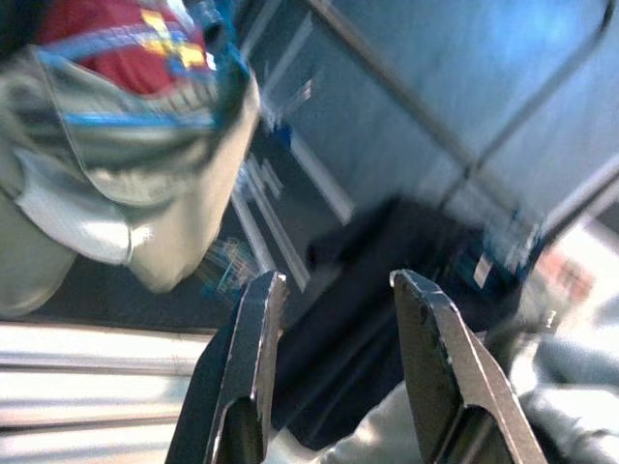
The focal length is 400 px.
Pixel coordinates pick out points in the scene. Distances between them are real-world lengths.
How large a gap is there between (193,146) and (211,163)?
1.40 inches

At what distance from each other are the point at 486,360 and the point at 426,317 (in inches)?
0.62

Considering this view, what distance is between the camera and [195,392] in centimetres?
7.2

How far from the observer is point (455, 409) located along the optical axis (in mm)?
69

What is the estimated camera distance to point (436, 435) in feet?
0.25

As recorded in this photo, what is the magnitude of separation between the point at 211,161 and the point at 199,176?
2.2cm

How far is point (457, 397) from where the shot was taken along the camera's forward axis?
0.07 m

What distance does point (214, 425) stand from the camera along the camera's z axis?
2.53 inches

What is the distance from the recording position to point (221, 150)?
0.45 meters

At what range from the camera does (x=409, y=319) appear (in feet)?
0.32

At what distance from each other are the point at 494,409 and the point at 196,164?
1.348 feet

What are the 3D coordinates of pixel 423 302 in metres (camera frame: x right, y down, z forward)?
(0.026, 0.016, 0.090)

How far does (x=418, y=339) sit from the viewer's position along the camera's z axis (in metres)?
0.09

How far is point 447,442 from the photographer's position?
0.07 metres

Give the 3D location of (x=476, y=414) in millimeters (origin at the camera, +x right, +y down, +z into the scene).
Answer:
(29, 32, 67)

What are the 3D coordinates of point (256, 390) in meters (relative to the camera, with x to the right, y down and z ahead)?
(-0.010, 0.028, 0.069)
